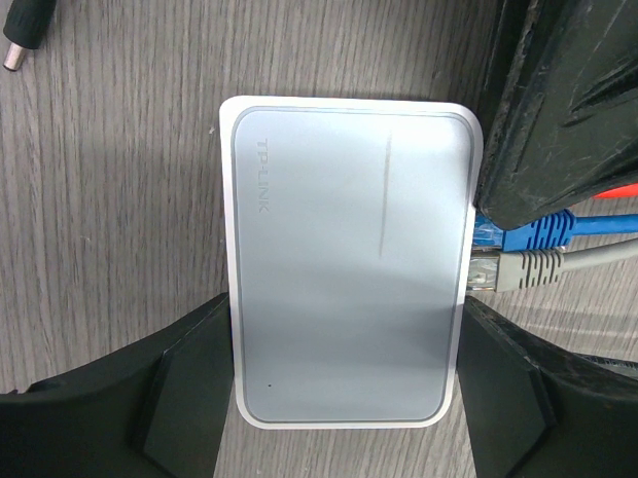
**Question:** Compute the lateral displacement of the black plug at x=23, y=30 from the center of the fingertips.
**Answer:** 8.1 cm left to line up with the black plug at x=23, y=30.

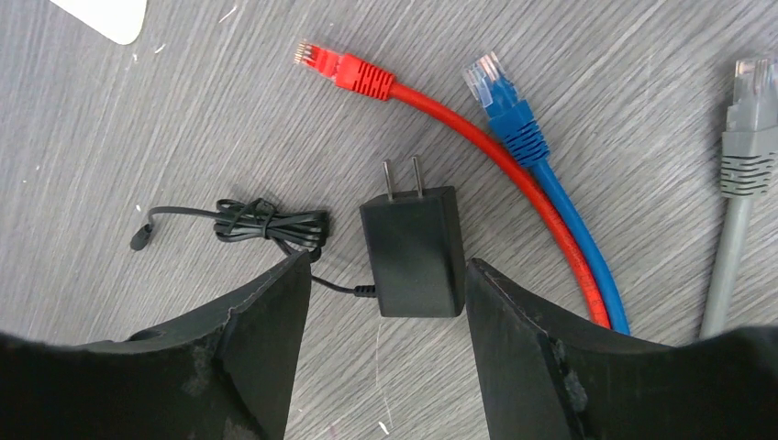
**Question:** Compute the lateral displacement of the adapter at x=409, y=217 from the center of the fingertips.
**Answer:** 1.0 cm right to line up with the adapter at x=409, y=217.

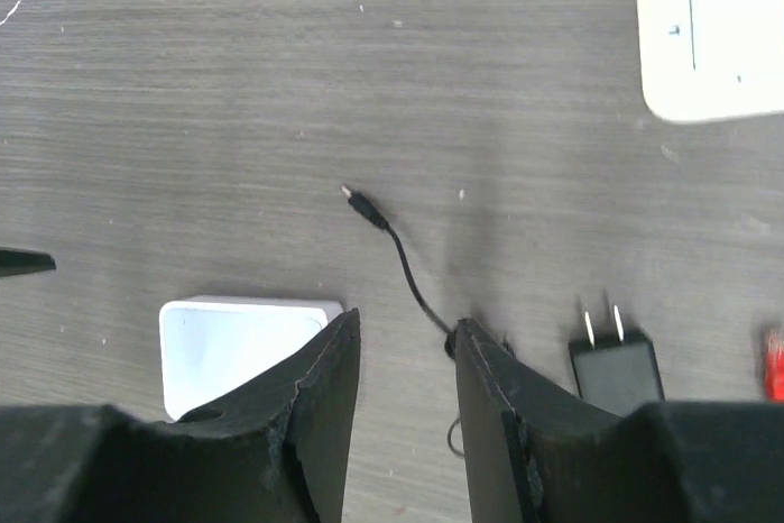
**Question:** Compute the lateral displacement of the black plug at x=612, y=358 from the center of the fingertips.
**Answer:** 9.5 cm right to line up with the black plug at x=612, y=358.

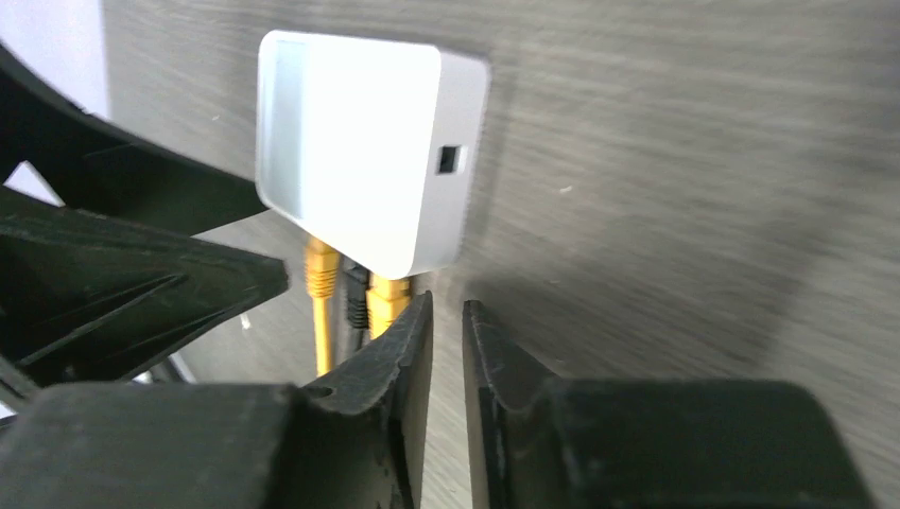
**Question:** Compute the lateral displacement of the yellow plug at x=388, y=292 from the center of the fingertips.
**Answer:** 2.0 cm left to line up with the yellow plug at x=388, y=292.

